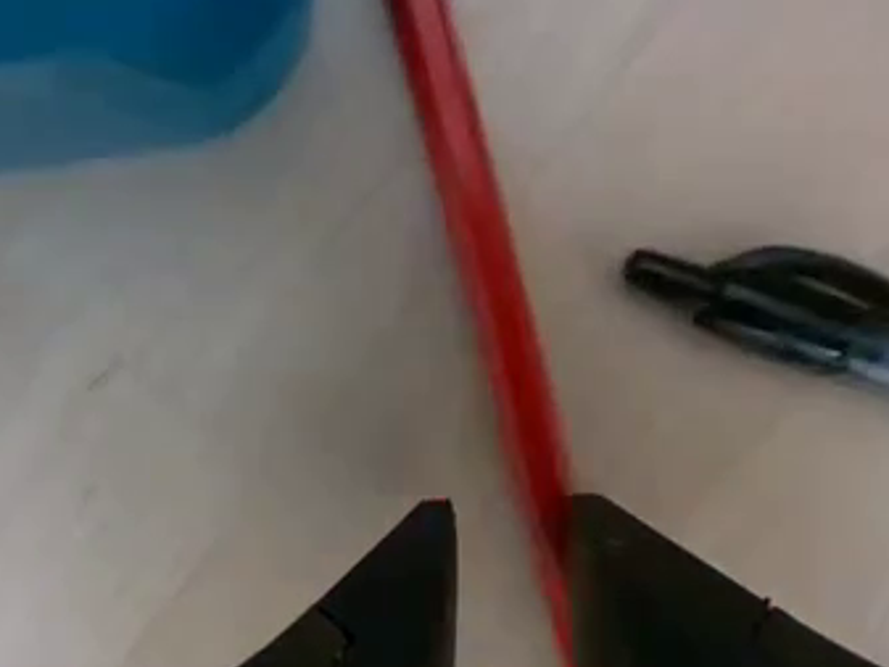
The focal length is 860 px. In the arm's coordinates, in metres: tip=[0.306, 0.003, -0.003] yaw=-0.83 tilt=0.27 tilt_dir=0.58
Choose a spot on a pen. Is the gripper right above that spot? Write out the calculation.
Pen: pixel (792, 301)
Spot straight below the gripper: (489, 535)
Gap right in the image ≈ 0.035 m
Gap up in the image ≈ 0.030 m
Image right, in the arm's axes = (cos(yaw), sin(yaw)) = (cos(-0.83), sin(-0.83)) = (0.675, -0.738)
Image up, in the arm's axes = (-sin(yaw), cos(yaw)) = (0.738, 0.675)
Move = gap right · image right + gap up · image up = 0.035 · (0.675, -0.738) + 0.030 · (0.738, 0.675) = (0.046, -0.006) m
Goal = tip + move = (0.306, 0.003) + (0.046, -0.006) = (0.352, -0.003) m
Distance to move = √(0.046² + (-0.006)²) = 0.046 m
Lined up (within 0.02 m)? 0.046 ≥ 0.02, so no
